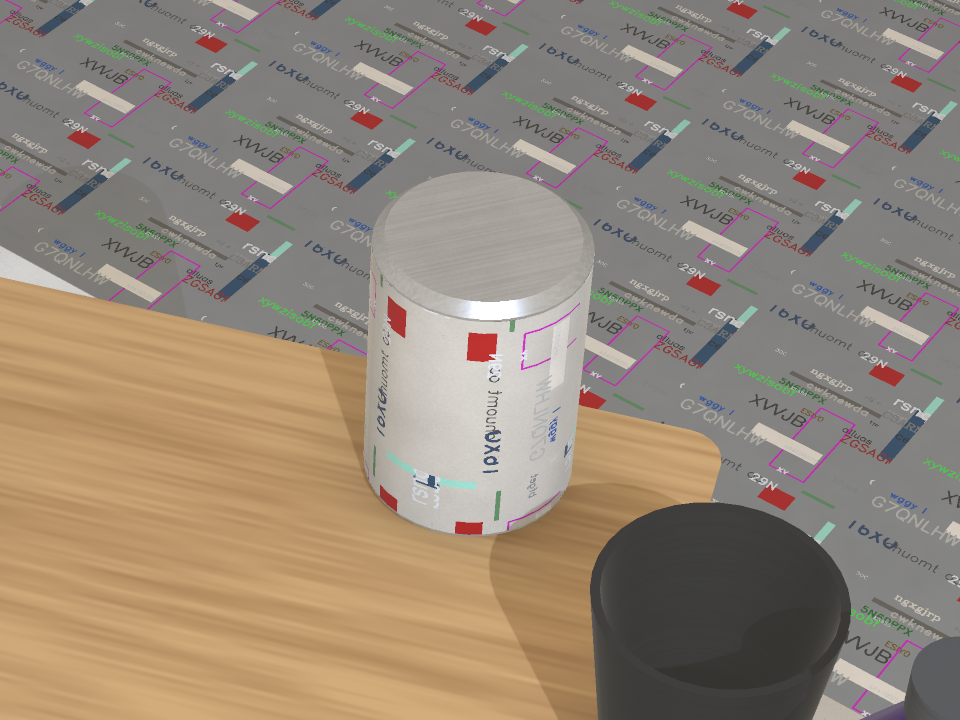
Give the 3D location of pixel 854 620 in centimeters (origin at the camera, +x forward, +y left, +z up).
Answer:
(221.9, -28.7, -20.0)

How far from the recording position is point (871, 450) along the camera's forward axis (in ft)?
7.728

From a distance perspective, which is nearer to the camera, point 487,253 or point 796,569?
point 796,569

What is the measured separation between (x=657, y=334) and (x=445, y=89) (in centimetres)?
37.0

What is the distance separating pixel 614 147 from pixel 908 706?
188.9 cm

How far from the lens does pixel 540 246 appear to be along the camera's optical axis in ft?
3.126

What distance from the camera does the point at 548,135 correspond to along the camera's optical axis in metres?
2.630

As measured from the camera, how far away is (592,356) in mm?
2419

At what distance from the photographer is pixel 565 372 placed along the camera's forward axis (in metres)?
0.968

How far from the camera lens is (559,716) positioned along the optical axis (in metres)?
0.950

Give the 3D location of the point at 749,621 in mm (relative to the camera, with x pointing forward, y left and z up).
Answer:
(910, -85, -82)

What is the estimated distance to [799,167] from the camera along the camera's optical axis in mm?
2616

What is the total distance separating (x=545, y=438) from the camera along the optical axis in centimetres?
98.1

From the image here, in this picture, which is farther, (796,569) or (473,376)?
(473,376)

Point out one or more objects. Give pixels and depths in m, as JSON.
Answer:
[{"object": "can", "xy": [475, 351], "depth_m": 0.941}]

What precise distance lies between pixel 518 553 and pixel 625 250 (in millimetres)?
1531

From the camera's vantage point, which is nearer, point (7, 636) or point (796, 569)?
point (796, 569)

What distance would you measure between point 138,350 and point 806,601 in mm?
298
